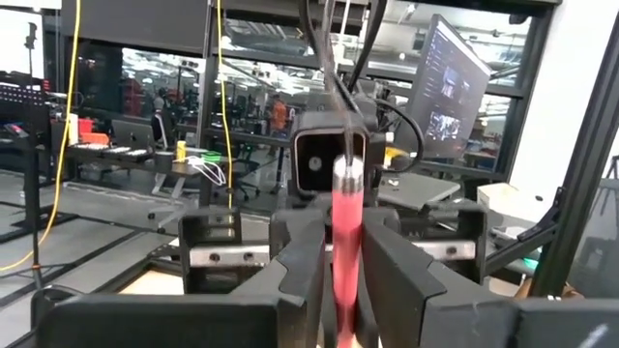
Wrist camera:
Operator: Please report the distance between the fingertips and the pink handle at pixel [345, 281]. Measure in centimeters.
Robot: About 1.8 cm from the pink handle at pixel [345, 281].
